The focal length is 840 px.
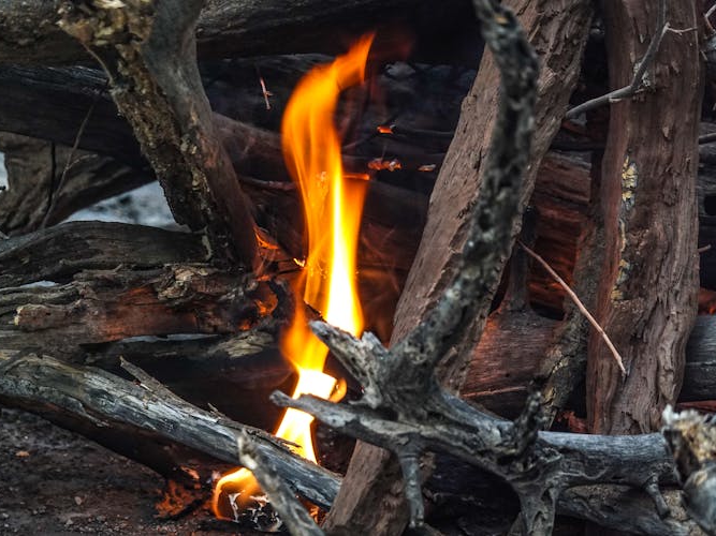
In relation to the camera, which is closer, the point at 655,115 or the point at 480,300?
the point at 480,300

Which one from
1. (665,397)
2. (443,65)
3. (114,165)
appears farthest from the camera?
(114,165)

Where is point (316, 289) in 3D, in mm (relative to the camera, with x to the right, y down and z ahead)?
(-181, 95, 3614)

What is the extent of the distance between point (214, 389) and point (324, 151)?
116 centimetres

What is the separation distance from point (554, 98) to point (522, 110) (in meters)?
1.38

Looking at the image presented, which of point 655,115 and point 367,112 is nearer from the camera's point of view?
point 655,115

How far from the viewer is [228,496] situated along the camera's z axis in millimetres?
3414

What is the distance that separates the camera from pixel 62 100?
383 centimetres

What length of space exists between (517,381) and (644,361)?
0.59 metres

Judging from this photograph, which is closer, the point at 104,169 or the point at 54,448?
the point at 54,448

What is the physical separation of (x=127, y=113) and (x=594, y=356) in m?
1.82

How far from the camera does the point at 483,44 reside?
142 inches

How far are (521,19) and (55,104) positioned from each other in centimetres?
218

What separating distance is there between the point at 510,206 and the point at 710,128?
8.15 feet

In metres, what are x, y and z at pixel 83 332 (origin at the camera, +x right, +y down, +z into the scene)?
(-1.05, 0.25, 3.18)

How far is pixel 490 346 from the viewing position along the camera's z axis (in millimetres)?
3387

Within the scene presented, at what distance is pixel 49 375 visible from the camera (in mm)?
3141

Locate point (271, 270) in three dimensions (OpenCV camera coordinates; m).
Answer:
(-0.37, 0.01, 3.54)

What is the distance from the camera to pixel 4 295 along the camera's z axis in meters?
3.24

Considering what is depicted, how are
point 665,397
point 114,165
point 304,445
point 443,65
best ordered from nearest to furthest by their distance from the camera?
point 665,397
point 304,445
point 443,65
point 114,165

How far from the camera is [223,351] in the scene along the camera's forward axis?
3.38 m

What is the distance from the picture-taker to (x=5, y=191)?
5014 millimetres

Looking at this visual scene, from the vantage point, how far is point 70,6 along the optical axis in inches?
91.1
